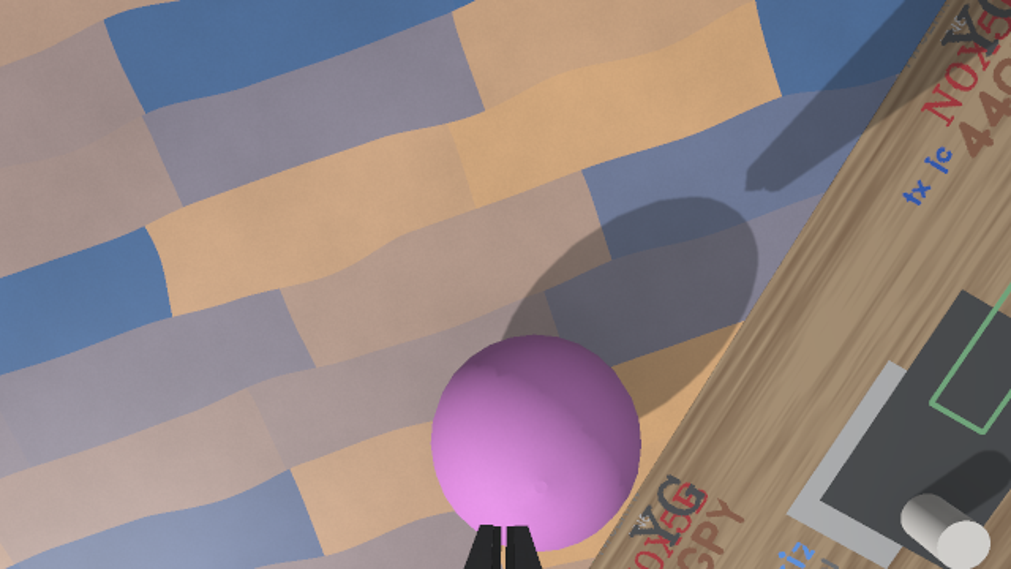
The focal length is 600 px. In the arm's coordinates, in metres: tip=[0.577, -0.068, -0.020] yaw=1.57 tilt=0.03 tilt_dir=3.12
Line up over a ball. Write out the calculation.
Ball: at (536, 440)
Where the gripper would land: (504, 489)
Error right in the picture ≈ 0.007 m
Error up in the picture ≈ 0.012 m
Picture right, in the arm's axes = (cos(yaw), sin(yaw)) = (cos(1.57), sin(1.57)) = (0.001, 1.000)
Picture up, in the arm's axes = (-sin(yaw), cos(yaw)) = (-1.000, 0.001)
Move = error right * picture right + error up * picture up = 0.007 * (0.001, 1.000) + 0.012 * (-1.000, 0.001) = (-0.012, 0.007) m
New position = tip + move = (0.577, -0.068) + (-0.012, 0.007) = (0.565, -0.061) m
Length of the move = sqrt((-0.012)^2 + 0.007^2) = 0.014 m
Lined up already (within 0.02 m)? 0.014 < 0.02, so yes
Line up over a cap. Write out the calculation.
Cap: at (945, 531)
Where the gripper would land: (504, 489)
Error right in the picture ≈ 0.132 m
Error up in the picture ≈ -0.031 m
Picture right, in the arm's axes = (cos(yaw), sin(yaw)) = (cos(1.57), sin(1.57)) = (0.001, 1.000)
Picture up, in the arm's axes = (-sin(yaw), cos(yaw)) = (-1.000, 0.001)
Move = error right * picture right + error up * picture up = 0.132 * (0.001, 1.000) + (-0.031) * (-1.000, 0.001) = (0.031, 0.132) m
New position = tip + move = (0.577, -0.068) + (0.031, 0.132) = (0.608, 0.064) m
Length of the move = sqrt(0.031^2 + 0.132^2) = 0.136 m
Lined up already (within 0.02 m)? 0.136 >= 0.02, so no
